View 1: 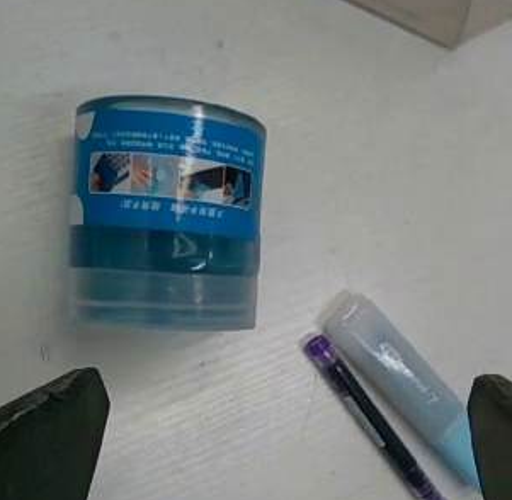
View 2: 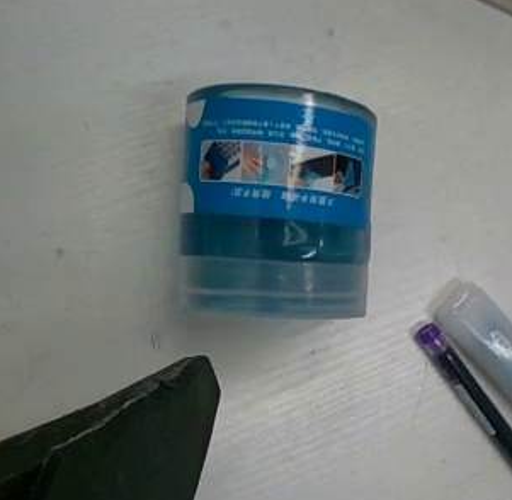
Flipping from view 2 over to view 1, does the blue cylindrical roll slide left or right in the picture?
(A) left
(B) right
(A) left
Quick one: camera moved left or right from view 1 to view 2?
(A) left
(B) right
(A) left
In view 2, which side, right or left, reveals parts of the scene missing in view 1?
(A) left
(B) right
(A) left
